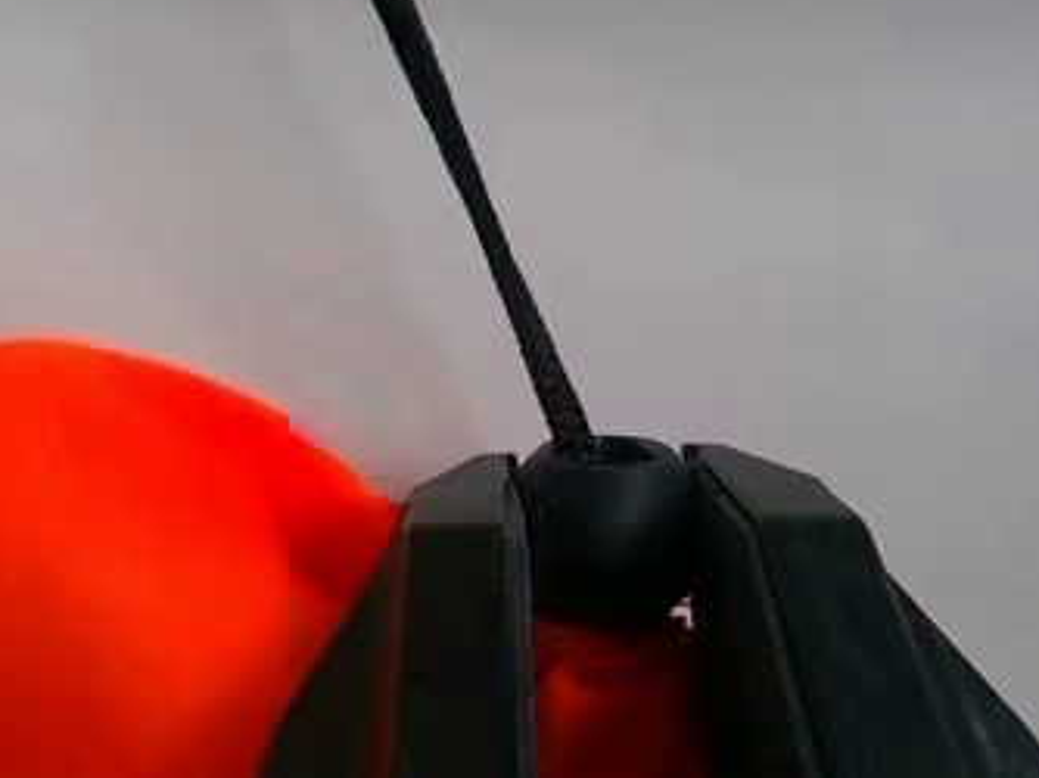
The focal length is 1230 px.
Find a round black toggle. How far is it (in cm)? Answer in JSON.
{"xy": [608, 515], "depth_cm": 9.1}
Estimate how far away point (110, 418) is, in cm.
11.0
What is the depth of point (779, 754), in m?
0.07
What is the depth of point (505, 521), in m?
0.08
